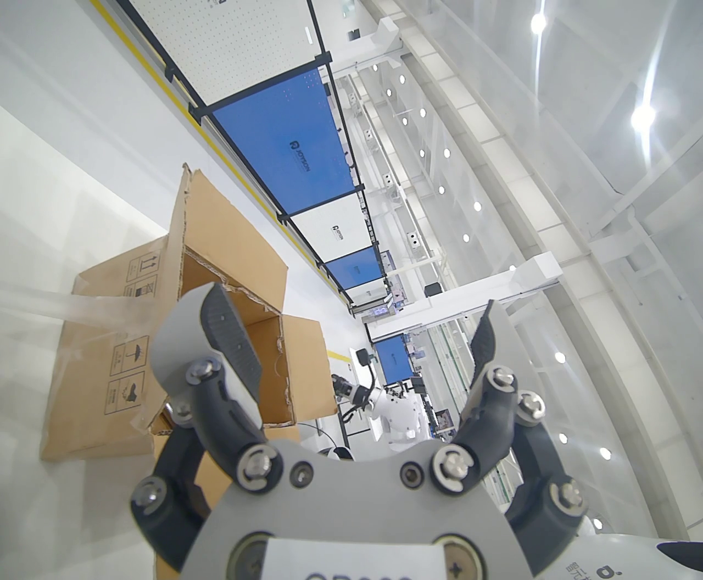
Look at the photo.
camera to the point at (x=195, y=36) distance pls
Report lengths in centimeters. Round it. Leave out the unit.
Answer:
159
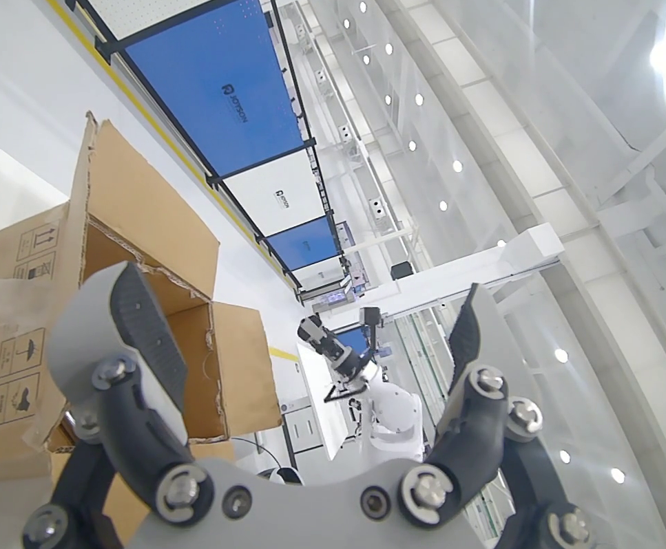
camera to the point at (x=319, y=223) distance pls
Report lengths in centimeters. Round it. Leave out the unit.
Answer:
428
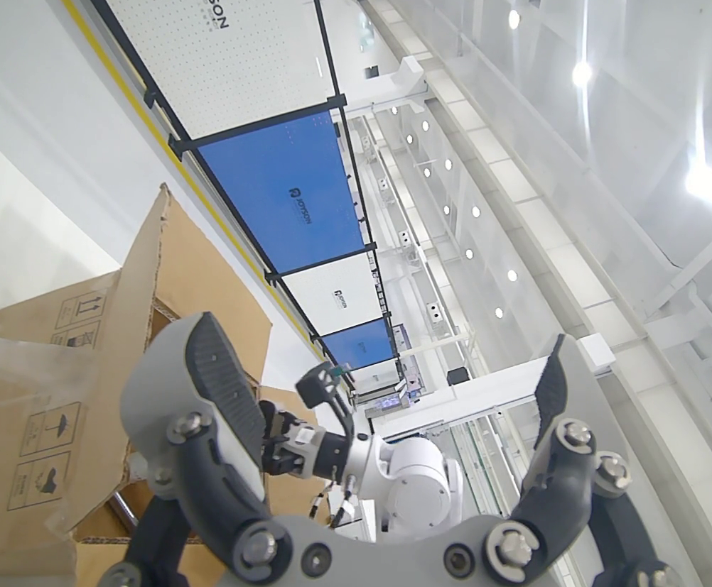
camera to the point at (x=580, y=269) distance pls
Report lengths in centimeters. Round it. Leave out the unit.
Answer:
469
